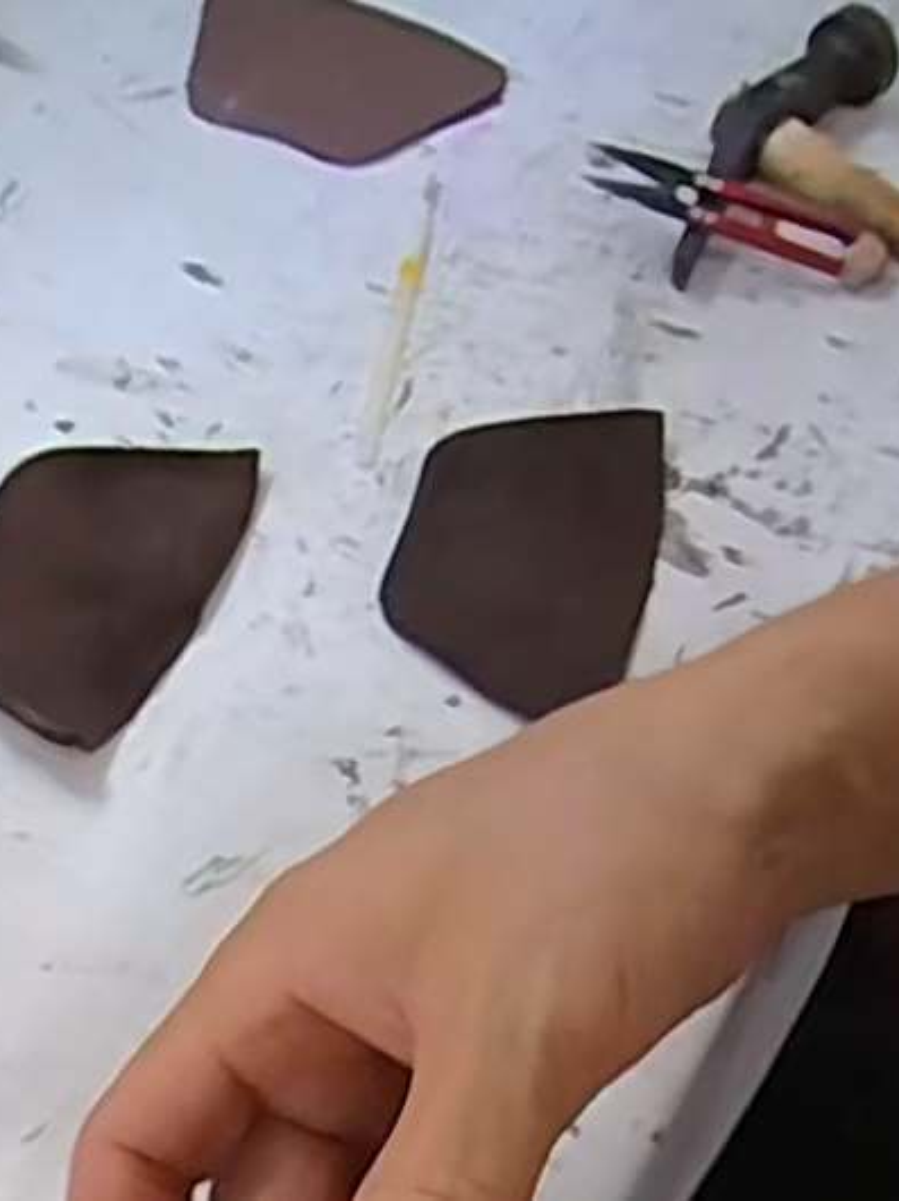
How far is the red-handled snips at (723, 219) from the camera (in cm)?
46.0
